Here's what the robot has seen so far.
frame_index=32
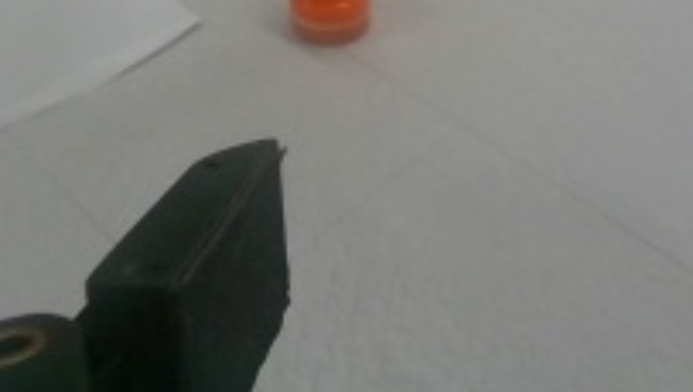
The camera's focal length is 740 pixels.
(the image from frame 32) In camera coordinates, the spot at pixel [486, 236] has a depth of 19 cm.
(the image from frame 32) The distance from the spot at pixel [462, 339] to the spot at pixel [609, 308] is 4 cm.
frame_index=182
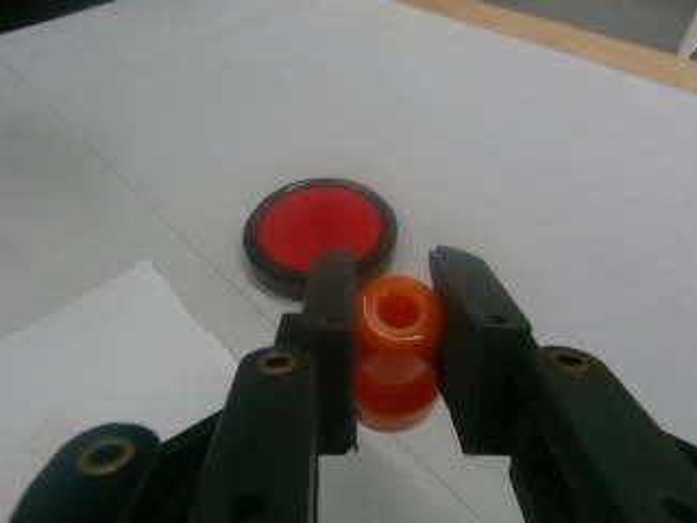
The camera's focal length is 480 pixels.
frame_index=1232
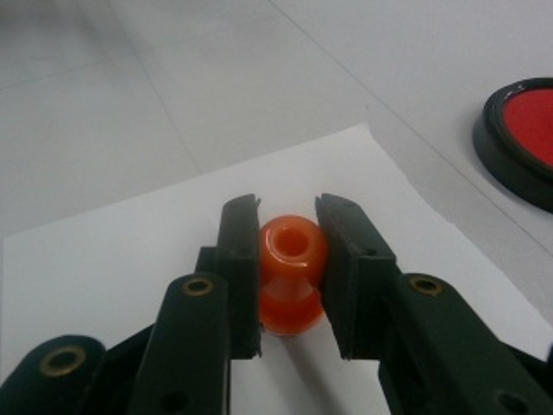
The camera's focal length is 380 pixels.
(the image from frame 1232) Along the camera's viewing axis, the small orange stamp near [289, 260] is 9 cm out.
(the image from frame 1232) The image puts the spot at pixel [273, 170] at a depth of 15 cm.
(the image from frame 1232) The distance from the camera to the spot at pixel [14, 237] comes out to 13 cm.
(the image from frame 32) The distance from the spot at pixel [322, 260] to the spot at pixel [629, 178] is 9 cm.
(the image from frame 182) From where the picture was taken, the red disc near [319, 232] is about 21 cm away.
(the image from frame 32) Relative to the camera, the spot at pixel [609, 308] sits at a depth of 17 cm.
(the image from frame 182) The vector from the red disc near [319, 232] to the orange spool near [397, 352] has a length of 13 cm.
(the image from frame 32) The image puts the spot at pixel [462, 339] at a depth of 17 cm.
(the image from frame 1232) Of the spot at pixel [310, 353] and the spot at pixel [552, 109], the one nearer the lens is the spot at pixel [310, 353].
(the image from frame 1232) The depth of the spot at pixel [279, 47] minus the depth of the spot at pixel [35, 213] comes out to 7 cm.
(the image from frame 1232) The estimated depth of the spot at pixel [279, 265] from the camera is 9 cm.
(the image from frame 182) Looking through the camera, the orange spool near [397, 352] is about 9 cm away.
